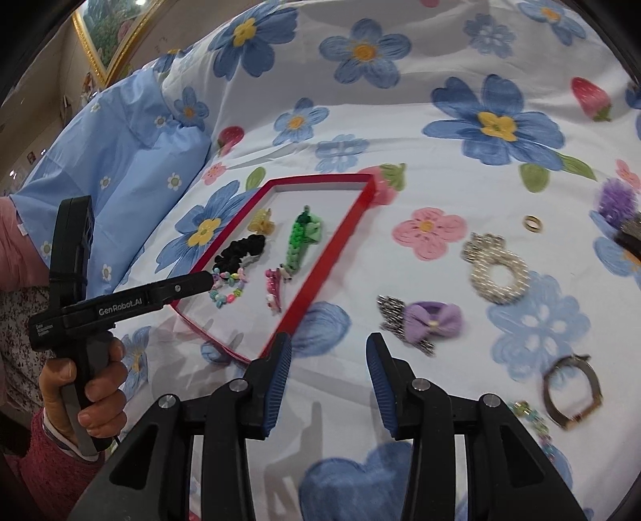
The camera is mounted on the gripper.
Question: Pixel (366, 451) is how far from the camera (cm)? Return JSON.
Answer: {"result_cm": 13.9}

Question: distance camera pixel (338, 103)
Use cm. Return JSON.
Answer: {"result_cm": 44.1}

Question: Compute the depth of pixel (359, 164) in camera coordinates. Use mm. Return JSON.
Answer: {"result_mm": 390}

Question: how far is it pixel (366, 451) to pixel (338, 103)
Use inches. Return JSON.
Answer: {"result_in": 22.8}

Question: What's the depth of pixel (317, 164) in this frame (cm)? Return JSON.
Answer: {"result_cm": 44.8}

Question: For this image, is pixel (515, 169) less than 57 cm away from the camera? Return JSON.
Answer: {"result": true}

